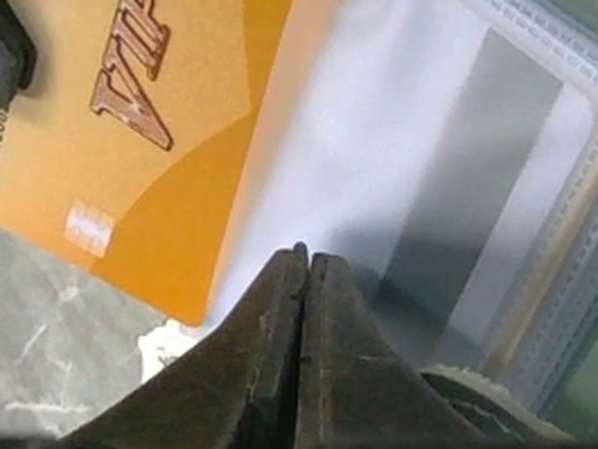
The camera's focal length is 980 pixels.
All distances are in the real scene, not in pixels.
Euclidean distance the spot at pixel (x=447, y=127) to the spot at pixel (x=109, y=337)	0.130 m
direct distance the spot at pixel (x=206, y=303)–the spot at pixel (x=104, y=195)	0.026 m
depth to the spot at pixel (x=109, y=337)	0.237 m
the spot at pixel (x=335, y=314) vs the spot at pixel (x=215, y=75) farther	The spot at pixel (x=215, y=75)
